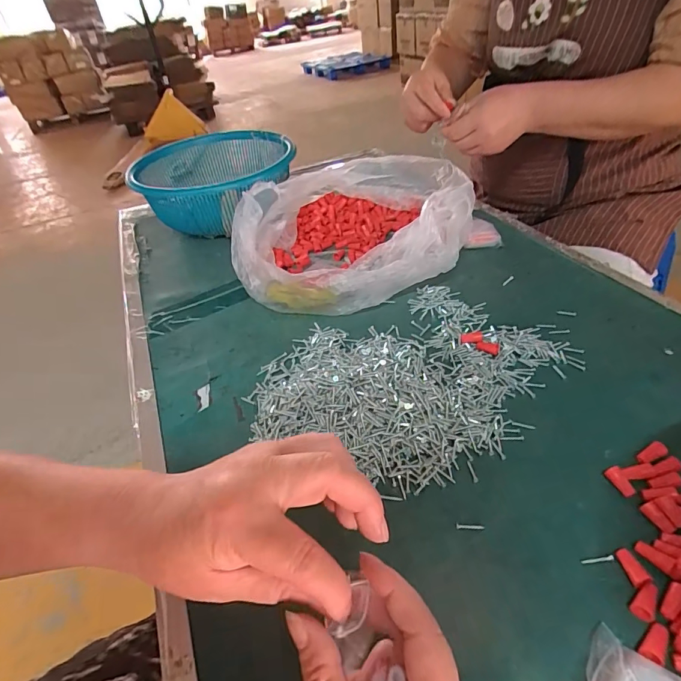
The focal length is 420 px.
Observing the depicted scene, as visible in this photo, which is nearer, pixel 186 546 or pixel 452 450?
pixel 186 546

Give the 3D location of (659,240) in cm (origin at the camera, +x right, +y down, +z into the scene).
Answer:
(51.3, -16.1, 67.9)

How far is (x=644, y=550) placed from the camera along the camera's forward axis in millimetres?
294

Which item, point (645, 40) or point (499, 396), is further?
point (645, 40)

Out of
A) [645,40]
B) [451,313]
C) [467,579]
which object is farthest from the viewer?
[645,40]

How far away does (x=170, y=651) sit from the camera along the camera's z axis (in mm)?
278

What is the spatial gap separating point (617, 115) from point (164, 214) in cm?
71.4

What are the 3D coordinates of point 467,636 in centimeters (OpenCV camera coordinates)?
(8.1, 18.9, 27.1)

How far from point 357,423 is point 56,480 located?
0.750ft

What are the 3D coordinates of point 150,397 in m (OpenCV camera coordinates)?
(-0.209, 0.063, 0.465)

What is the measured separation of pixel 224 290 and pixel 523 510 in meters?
0.473

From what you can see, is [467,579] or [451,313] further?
[451,313]

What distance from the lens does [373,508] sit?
8.05 inches

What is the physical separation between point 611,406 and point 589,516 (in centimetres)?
12.4

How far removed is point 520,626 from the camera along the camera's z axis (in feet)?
0.892

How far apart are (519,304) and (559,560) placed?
1.011 ft

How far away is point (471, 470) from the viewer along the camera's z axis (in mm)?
358

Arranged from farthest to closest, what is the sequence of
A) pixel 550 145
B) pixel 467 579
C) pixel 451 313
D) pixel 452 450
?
pixel 550 145 → pixel 451 313 → pixel 452 450 → pixel 467 579

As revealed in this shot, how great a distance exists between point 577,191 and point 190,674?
831mm

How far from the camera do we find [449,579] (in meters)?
0.299

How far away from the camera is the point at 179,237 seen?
2.531 ft

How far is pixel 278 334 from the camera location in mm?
529

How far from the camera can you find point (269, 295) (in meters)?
0.555
